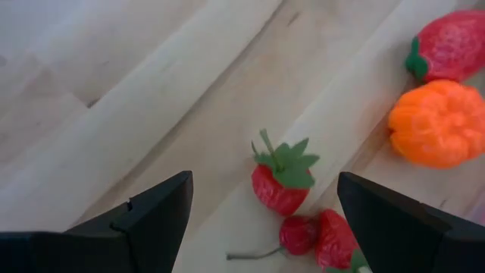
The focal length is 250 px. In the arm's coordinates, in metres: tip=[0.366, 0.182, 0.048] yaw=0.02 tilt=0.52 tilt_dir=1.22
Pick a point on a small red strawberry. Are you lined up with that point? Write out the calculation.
Small red strawberry: at (282, 182)
Going straight down, the gripper lands at: (256, 180)
Gap right in the picture ≈ 0.012 m
Gap up in the picture ≈ 0.000 m
Picture right, in the arm's axes = (cos(yaw), sin(yaw)) = (cos(0.02), sin(0.02)) = (1.000, 0.020)
Picture up, in the arm's axes = (-sin(yaw), cos(yaw)) = (-0.020, 1.000)
Move = gap right * picture right + gap up * picture up = 0.012 * (1.000, 0.020) + 0.000 * (-0.020, 1.000) = (0.012, 0.000) m
Target = tip + move = (0.366, 0.182) + (0.012, 0.000) = (0.378, 0.182) m
Distance to move = sqrt(0.012^2 + 0.000^2) = 0.012 m
Lined up (within 0.02 m)? 0.012 < 0.02, so yes
